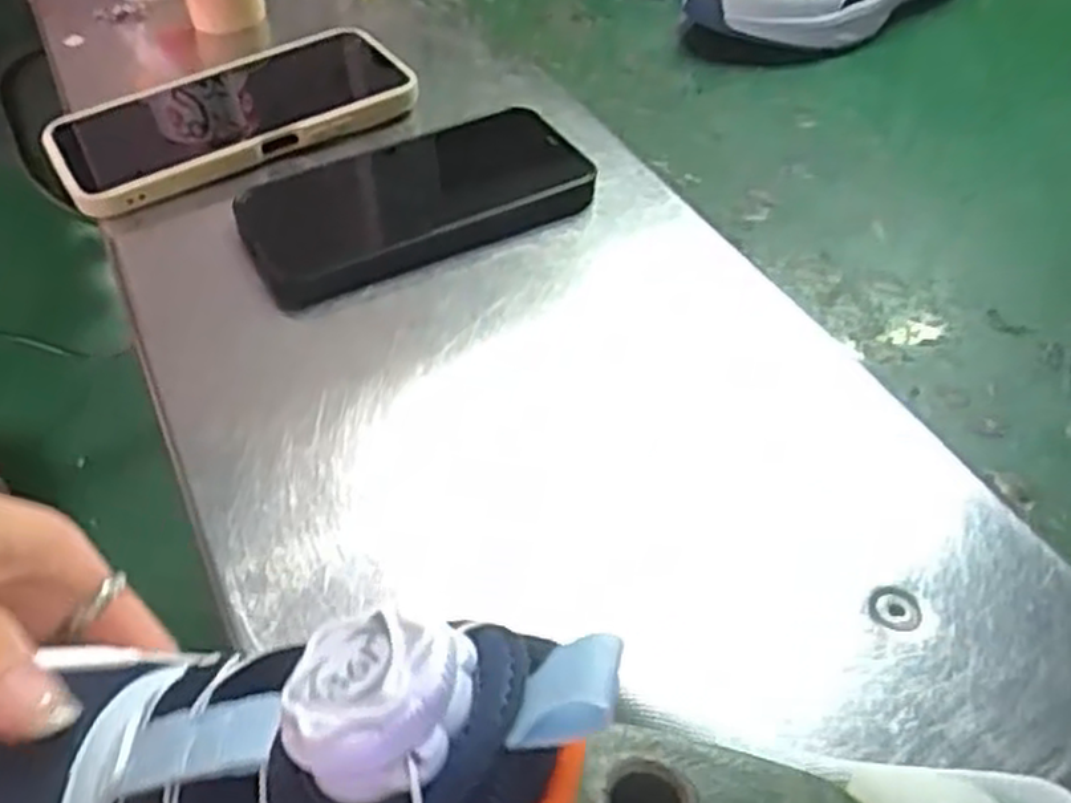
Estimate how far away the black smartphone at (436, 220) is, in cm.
43.5
